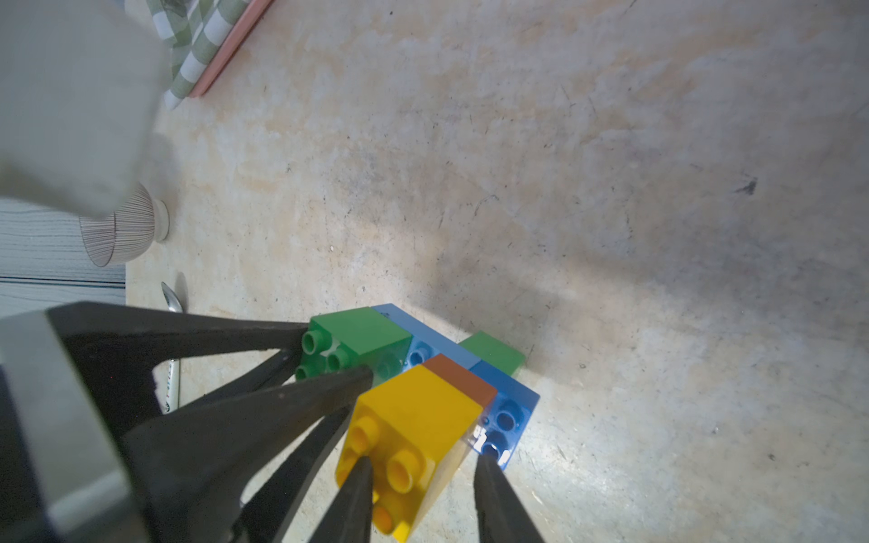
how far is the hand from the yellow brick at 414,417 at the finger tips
18 mm
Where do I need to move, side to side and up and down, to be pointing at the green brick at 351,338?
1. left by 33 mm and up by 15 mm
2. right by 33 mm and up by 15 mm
1.
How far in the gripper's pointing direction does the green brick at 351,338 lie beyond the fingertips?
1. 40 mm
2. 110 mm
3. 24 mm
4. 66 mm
1.
